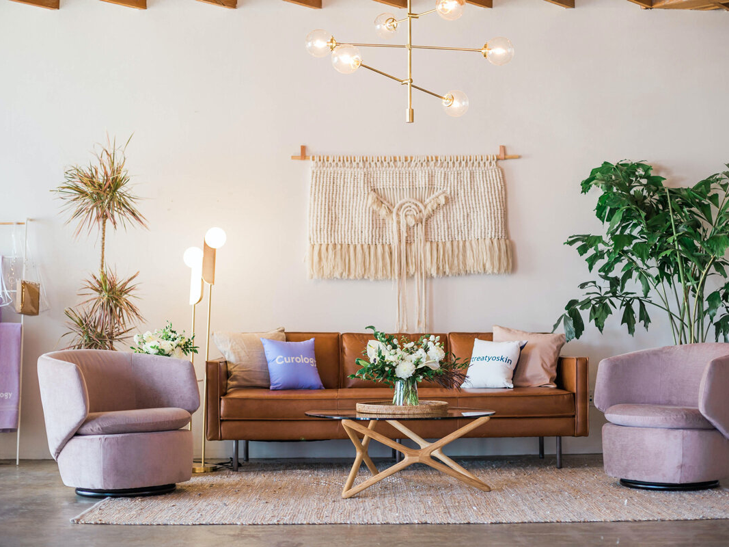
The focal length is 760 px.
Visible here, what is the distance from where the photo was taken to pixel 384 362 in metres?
3.65

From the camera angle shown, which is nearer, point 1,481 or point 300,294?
point 1,481

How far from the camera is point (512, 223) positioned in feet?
18.1

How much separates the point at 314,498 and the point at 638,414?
1.70 metres

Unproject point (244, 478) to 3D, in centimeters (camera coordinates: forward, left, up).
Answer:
(434, 69, -117)

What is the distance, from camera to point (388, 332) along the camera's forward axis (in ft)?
17.9

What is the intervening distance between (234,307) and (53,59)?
2.22 meters

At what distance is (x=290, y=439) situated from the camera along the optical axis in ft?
14.6

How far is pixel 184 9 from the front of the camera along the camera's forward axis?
18.3 ft

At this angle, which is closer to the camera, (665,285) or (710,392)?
(710,392)

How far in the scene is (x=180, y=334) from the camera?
5227 mm

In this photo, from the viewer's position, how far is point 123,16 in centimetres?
555

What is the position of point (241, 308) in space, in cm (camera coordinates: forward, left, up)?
(543, 88, -25)

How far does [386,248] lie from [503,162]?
108 cm

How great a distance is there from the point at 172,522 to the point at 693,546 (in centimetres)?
210

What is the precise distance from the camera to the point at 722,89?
18.5ft

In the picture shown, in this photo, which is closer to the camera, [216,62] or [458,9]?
[458,9]

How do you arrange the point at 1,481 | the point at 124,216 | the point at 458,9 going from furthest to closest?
the point at 124,216 → the point at 1,481 → the point at 458,9

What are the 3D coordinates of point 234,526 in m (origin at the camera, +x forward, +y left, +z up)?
(3.19, 0.54, -1.06)

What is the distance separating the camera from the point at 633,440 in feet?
12.7

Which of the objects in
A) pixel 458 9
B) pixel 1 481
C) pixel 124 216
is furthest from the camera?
pixel 124 216

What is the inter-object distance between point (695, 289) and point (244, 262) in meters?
3.20

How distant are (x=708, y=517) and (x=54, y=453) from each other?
3086 mm
